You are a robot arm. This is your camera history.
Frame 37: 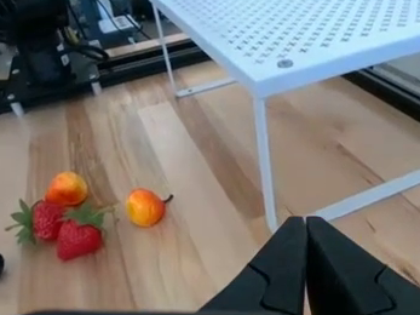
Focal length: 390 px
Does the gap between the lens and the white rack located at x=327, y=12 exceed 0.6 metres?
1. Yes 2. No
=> 2. No
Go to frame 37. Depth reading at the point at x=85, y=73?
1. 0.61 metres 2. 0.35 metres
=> 1. 0.61 metres
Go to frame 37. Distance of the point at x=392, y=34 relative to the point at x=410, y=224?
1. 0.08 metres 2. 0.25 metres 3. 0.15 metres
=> 3. 0.15 metres
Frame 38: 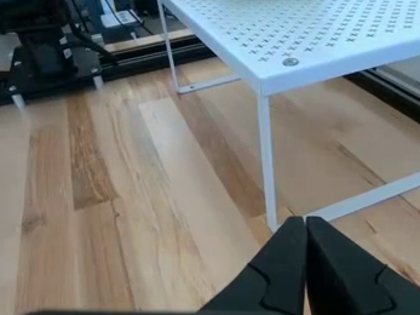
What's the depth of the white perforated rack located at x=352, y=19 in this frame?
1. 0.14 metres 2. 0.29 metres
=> 2. 0.29 metres
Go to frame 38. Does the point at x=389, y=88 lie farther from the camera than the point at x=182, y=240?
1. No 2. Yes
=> 2. Yes
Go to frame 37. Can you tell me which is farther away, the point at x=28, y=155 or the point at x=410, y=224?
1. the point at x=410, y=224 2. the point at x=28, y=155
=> 2. the point at x=28, y=155
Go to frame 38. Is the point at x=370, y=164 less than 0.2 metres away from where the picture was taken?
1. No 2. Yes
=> 1. No
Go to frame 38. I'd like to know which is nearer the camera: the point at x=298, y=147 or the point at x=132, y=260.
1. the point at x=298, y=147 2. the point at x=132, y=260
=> 2. the point at x=132, y=260
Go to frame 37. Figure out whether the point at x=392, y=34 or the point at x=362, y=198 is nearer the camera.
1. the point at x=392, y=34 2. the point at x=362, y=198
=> 1. the point at x=392, y=34
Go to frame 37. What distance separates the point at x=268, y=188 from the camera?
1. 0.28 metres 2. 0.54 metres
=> 1. 0.28 metres
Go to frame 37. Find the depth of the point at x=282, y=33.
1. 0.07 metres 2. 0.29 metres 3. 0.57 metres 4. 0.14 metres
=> 2. 0.29 metres
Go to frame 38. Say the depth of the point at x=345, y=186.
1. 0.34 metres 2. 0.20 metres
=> 1. 0.34 metres
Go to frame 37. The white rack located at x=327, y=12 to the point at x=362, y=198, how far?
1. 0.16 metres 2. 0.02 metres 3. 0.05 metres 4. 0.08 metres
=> 1. 0.16 metres
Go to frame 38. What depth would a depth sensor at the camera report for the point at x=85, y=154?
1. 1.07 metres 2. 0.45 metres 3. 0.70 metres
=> 2. 0.45 metres
